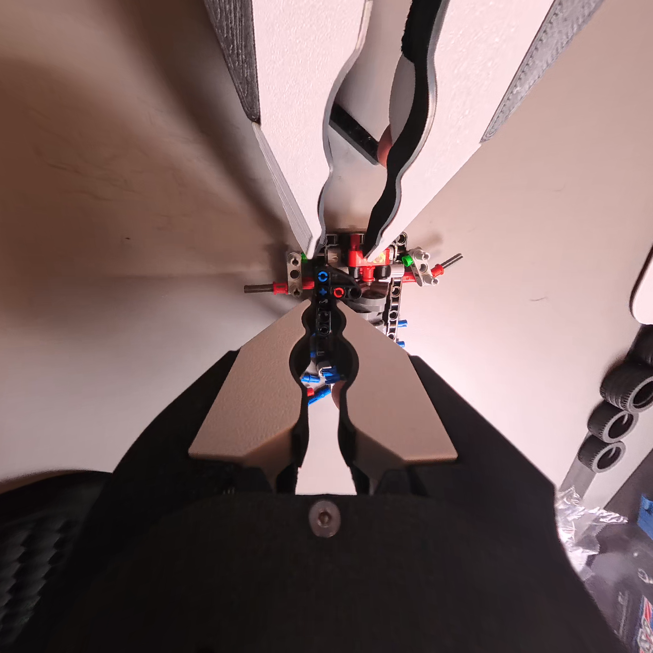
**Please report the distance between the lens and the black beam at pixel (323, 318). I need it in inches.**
around 5.6 inches

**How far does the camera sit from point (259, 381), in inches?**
around 3.3 inches

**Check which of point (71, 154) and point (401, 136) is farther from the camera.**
point (71, 154)

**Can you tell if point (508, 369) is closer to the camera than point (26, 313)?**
nope

